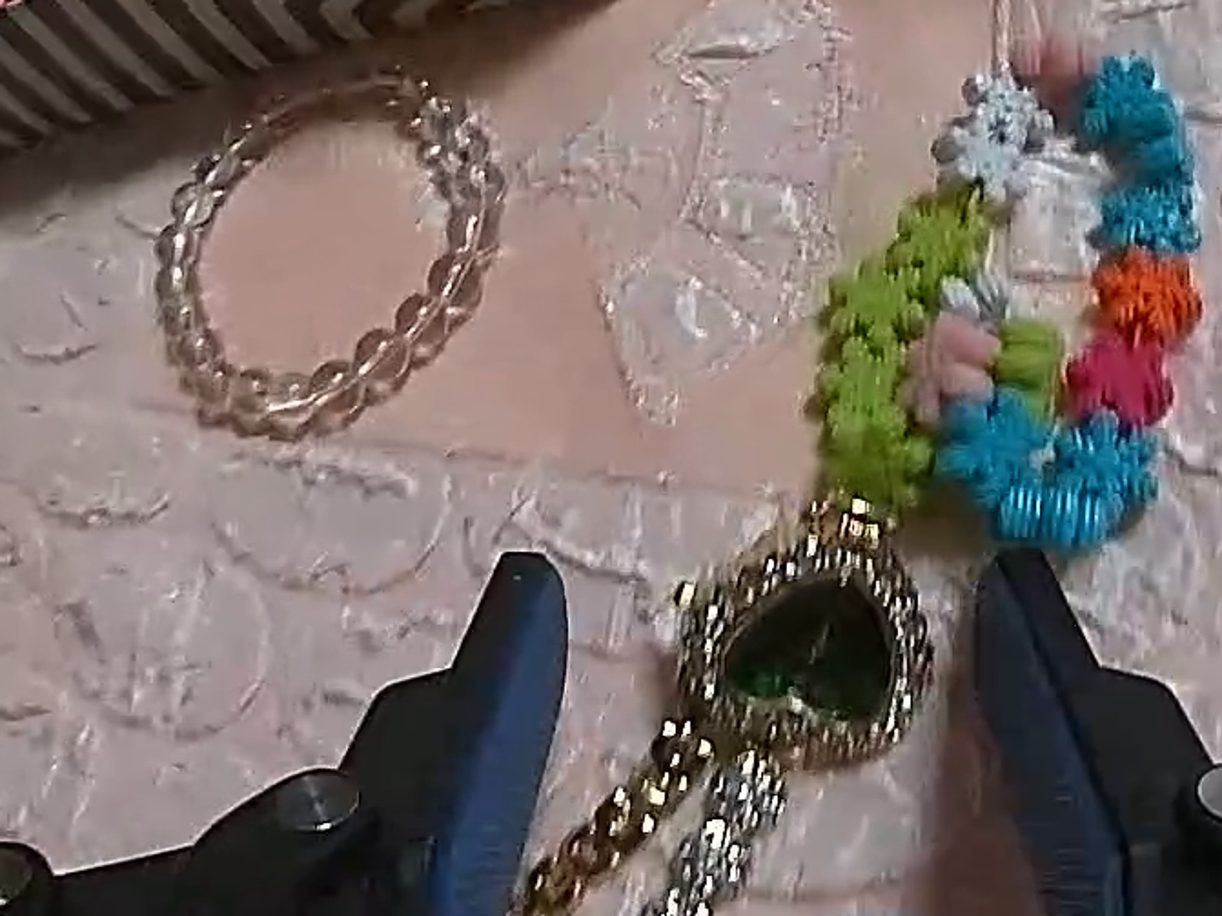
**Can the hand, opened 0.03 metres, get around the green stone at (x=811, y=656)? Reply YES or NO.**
YES

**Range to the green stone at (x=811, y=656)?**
approximately 125 millimetres

